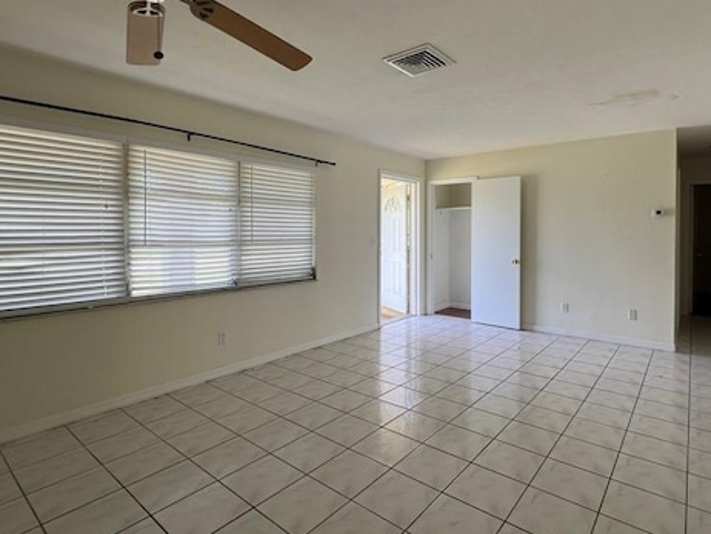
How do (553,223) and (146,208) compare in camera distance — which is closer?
(146,208)

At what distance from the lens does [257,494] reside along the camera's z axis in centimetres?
220

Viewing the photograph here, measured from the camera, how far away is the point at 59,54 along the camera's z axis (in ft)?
8.68

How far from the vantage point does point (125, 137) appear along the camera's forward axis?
3.11 m

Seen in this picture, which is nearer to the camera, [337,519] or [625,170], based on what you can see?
[337,519]

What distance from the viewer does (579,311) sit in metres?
4.89

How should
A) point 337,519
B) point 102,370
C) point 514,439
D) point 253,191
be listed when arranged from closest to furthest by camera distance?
point 337,519 → point 514,439 → point 102,370 → point 253,191

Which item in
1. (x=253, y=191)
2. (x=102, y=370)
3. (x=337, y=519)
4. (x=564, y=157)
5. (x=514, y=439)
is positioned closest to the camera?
(x=337, y=519)

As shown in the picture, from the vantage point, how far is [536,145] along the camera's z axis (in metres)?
5.01

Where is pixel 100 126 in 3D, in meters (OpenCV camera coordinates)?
(-1.83, -1.03, 2.99)

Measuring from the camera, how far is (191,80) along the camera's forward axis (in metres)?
3.04

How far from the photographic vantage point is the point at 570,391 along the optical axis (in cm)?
330

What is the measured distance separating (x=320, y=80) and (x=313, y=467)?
2578 mm

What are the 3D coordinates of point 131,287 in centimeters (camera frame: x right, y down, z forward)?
(-171, 13, 326)

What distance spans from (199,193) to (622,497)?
143 inches

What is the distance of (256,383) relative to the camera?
3.68m

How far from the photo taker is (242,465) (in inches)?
97.0

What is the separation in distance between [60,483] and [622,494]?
9.64 ft

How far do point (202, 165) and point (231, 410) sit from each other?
2.07 meters

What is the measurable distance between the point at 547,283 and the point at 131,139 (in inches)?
190

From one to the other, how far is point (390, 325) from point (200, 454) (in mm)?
3499

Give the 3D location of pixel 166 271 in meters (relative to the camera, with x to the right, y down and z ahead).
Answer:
(-1.54, 0.02, 3.46)
